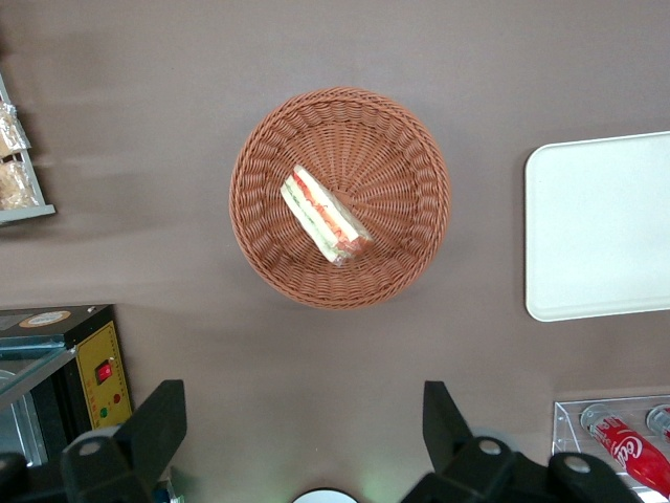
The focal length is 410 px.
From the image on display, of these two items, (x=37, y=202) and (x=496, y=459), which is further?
(x=37, y=202)

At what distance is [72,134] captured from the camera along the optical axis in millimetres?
573

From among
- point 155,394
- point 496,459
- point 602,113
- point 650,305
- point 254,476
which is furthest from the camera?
point 254,476

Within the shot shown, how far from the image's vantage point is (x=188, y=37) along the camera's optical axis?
21.42 inches

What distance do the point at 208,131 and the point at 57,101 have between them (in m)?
0.214

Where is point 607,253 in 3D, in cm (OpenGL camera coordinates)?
(40.5, 0.6, -60.5)

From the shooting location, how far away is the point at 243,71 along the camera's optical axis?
1.815 ft

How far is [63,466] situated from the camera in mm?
98

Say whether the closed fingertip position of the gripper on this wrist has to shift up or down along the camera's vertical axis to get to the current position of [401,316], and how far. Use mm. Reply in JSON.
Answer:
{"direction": "down", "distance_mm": 41}

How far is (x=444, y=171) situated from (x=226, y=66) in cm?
32.7

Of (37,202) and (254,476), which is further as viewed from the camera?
(254,476)

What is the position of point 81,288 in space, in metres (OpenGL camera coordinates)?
(-0.398, -0.049, -0.625)

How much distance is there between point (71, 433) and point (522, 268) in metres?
0.678

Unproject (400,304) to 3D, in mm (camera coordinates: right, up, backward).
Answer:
(96, -73, -628)

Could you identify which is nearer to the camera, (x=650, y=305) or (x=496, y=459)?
(x=496, y=459)

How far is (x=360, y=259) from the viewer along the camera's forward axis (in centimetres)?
60.1

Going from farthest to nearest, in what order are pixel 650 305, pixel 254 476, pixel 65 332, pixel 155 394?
pixel 254 476 > pixel 650 305 > pixel 65 332 > pixel 155 394

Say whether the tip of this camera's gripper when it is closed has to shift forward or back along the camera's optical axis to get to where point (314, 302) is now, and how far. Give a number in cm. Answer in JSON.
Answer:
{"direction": "forward", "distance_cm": 41.3}

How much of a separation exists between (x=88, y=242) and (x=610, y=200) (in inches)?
30.58

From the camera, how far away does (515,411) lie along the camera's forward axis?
0.667 m

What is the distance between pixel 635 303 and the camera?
0.623 metres

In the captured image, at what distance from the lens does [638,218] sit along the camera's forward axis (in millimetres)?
593

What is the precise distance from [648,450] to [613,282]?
0.783 ft

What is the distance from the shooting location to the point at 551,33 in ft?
1.772

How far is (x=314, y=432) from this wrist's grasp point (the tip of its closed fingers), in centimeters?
56.9

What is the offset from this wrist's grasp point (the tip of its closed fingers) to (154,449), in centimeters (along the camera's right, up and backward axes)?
(-4.4, -0.6, 4.0)

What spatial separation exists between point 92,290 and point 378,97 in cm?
51.3
